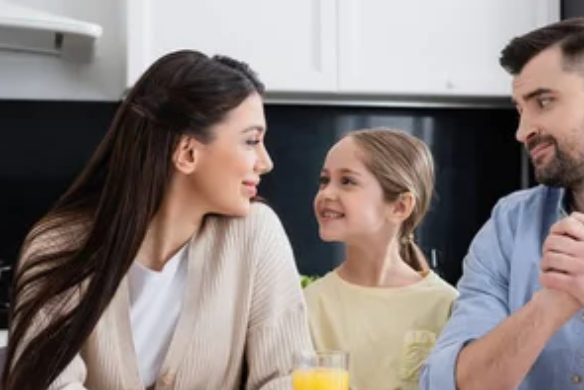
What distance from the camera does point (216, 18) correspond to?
3324 mm

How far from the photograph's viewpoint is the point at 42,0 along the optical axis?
11.9 feet

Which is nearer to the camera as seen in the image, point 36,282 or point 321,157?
point 36,282

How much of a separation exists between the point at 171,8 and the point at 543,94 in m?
1.55

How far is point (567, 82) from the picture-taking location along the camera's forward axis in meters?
1.98

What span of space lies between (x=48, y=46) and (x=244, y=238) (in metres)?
1.86

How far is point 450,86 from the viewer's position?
11.4ft

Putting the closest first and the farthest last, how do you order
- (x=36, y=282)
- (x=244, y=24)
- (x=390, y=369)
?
1. (x=36, y=282)
2. (x=390, y=369)
3. (x=244, y=24)

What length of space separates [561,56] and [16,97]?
6.81ft

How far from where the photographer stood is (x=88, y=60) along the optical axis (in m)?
3.63

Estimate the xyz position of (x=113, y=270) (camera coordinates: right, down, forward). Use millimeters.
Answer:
(-257, 109, 1689)

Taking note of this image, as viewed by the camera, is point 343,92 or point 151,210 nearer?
point 151,210

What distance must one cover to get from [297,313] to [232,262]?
134 millimetres

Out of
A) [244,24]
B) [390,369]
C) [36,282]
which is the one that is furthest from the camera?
[244,24]

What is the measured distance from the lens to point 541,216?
1.92 meters

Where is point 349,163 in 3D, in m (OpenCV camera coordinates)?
(0.12, -0.07, 2.42)

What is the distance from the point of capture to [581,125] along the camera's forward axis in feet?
6.35

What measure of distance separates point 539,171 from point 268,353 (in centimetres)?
56

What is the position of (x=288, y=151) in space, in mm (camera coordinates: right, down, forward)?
(-12, -138, 3730)

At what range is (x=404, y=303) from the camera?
2.25 m

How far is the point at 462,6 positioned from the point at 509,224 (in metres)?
1.67

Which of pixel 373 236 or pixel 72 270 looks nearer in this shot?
pixel 72 270

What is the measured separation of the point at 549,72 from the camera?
199cm
